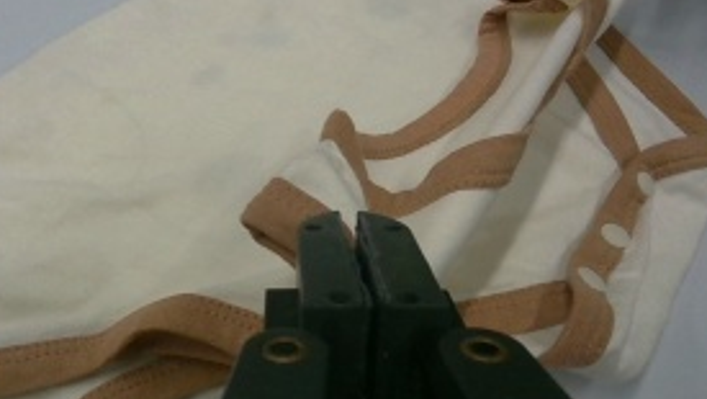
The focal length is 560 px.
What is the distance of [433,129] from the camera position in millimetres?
202

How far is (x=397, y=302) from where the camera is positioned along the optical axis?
79 mm

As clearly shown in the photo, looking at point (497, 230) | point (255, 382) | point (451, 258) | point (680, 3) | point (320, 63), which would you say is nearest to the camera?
point (255, 382)

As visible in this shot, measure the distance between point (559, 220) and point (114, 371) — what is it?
143mm

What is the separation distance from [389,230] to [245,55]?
0.142 metres

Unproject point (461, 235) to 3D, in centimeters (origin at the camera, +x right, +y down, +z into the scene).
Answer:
(3.0, 1.0, 16.3)

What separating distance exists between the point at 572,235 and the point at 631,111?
0.069m

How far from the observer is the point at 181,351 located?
0.129 metres

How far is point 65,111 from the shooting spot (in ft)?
0.631

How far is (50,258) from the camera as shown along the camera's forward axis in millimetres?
159

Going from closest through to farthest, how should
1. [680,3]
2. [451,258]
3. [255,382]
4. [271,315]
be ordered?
[255,382], [271,315], [451,258], [680,3]

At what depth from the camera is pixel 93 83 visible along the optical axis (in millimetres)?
202

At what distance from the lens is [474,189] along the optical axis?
0.551 feet

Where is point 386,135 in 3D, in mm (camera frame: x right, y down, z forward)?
(11, -22, 200)

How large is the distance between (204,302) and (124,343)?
2.8 cm

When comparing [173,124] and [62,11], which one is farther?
[62,11]

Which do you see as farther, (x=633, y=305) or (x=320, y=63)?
(x=320, y=63)

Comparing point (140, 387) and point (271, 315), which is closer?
point (271, 315)

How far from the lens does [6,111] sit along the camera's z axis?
0.189 metres

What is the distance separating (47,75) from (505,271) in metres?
0.177

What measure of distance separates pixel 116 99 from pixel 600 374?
0.178m

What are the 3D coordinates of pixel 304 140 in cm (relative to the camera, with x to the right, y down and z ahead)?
(-1.8, -2.1, 19.7)

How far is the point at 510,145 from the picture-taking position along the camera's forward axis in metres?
0.181
